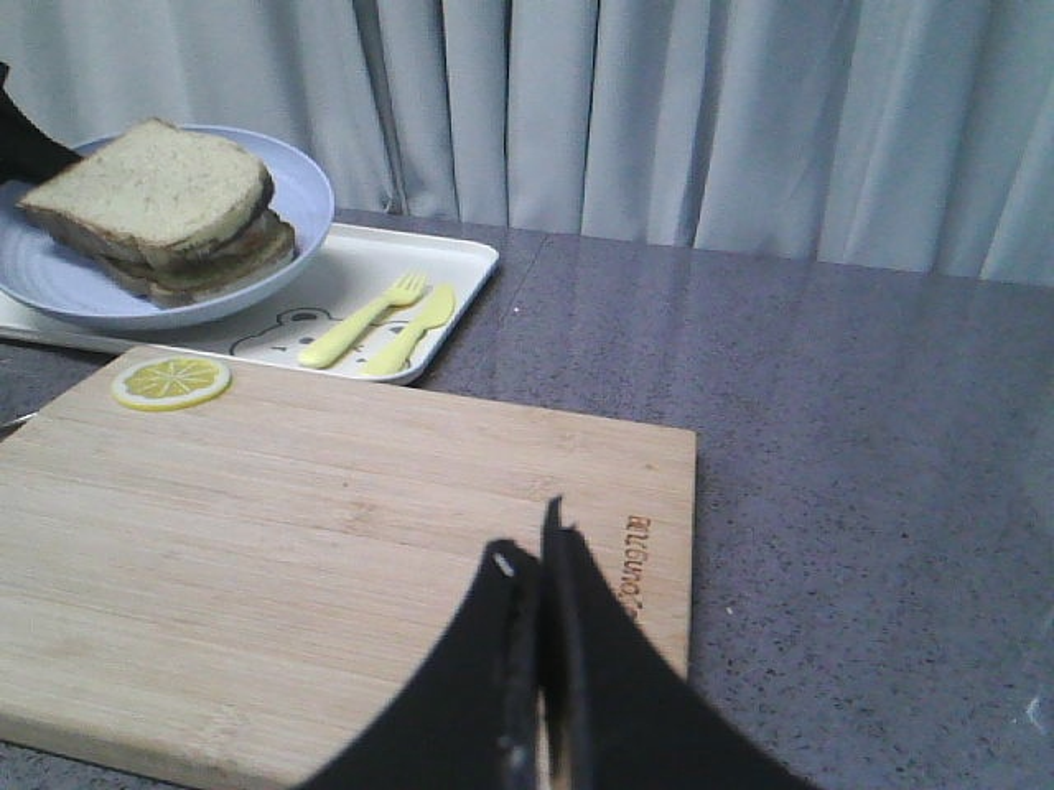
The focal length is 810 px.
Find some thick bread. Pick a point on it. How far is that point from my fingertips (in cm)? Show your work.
Where the fingertips would meet: at (542, 598), depth ≈ 11.7 cm
Thick bread: at (265, 247), depth ≈ 52.6 cm
Forward = object depth − fingertip depth = 52.6 − 11.7 = 40.9 cm
Right of the fingertips ≈ -16.8 cm
Down from the fingertips ≈ -11.5 cm
Distance = √(forward² + right² + down²) = √(40.9² + (-16.8)² + (-11.5)²) = 45.7 cm
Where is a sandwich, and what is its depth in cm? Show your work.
Position in the image: (167, 206)
Opposite edges: (99, 263), (262, 162)
Span in pixels = √((262 − 99)² + (263 − 162)²) = 192 px
Actual span ≈ 12.2 cm
Distance from the camera = focal length × actual span ÷ span in pixels = 810 × 12.2 ÷ 192 = 51.5 cm
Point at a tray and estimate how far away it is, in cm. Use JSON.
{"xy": [359, 262], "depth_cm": 66.9}
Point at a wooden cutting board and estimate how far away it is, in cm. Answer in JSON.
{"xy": [236, 568], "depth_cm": 32.2}
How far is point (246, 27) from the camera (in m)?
0.750
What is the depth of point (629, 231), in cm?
78.1
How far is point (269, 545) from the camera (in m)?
0.335
